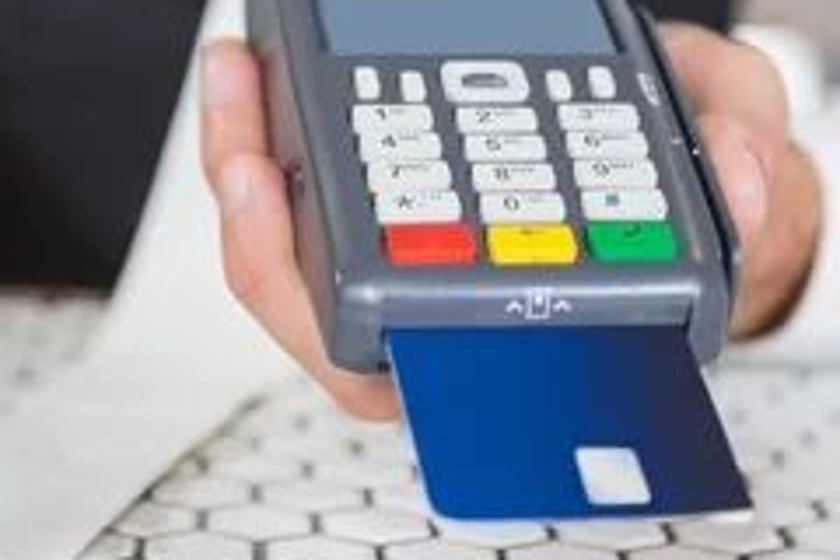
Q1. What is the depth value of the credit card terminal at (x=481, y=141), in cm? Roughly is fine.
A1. Measured from the camera, the credit card terminal at (x=481, y=141) is 60 centimetres away.

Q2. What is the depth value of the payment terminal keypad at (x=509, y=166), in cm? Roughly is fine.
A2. Measured from the camera, the payment terminal keypad at (x=509, y=166) is 60 centimetres away.

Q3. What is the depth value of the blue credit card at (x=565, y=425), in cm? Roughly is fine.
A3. Measured from the camera, the blue credit card at (x=565, y=425) is 56 centimetres away.

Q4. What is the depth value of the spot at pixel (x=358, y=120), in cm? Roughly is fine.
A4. Measured from the camera, the spot at pixel (x=358, y=120) is 60 centimetres away.

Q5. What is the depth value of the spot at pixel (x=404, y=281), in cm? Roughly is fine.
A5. Measured from the camera, the spot at pixel (x=404, y=281) is 57 centimetres away.

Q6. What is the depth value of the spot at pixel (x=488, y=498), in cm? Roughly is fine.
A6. Measured from the camera, the spot at pixel (x=488, y=498) is 55 centimetres away.

